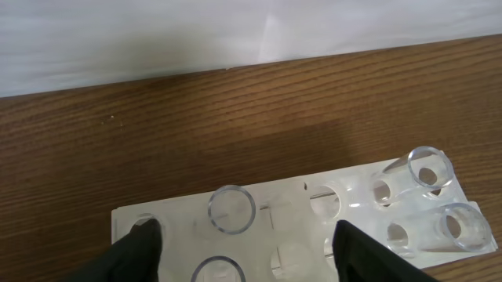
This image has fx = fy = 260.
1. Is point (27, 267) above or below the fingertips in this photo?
Below.
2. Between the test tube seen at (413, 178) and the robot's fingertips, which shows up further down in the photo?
The robot's fingertips.
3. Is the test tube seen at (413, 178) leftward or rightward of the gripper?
right
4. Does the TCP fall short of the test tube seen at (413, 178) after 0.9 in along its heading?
Yes.
